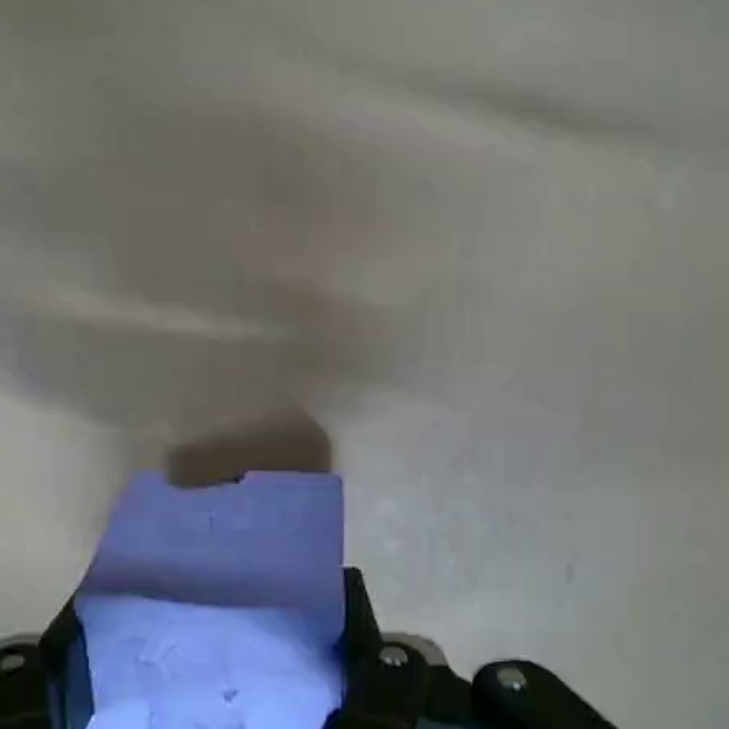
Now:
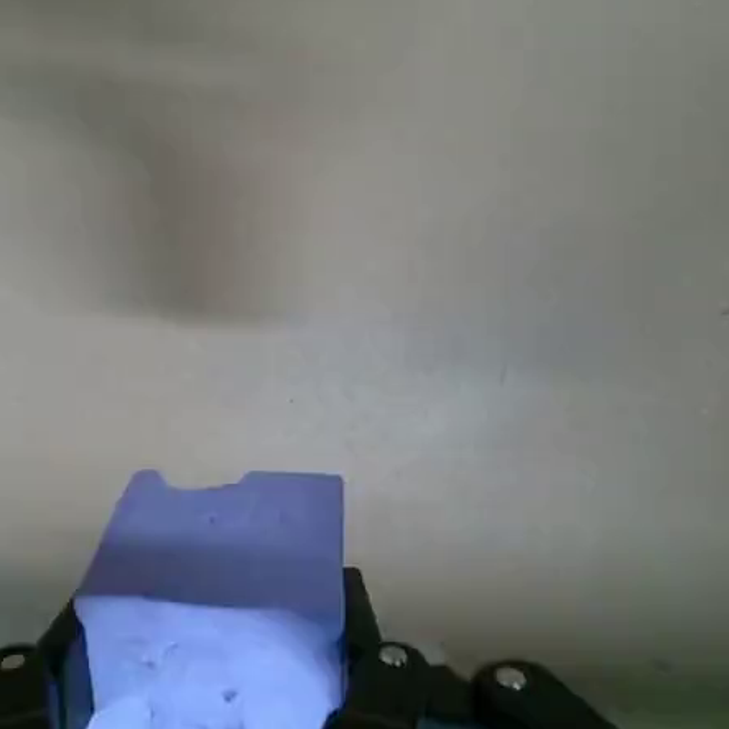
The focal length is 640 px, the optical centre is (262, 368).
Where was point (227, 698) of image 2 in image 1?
moved
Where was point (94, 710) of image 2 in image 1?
on the gripper
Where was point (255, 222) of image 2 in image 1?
[210, 327]
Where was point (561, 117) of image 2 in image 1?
[696, 197]
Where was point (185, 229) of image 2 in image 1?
[101, 329]
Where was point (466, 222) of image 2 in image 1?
[536, 347]
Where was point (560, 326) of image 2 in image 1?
[670, 510]
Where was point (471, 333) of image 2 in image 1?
[533, 511]
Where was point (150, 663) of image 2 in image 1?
moved
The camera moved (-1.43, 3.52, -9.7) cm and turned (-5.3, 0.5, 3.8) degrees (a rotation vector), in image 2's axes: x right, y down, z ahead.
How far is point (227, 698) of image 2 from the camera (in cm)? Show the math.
Same point in image 1: it moved, so can't triangulate
Depth ≈ 12.4 cm
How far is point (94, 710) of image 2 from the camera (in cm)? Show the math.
Same point in image 1: it moves with the camera, so can't triangulate
Depth ≈ 12.3 cm
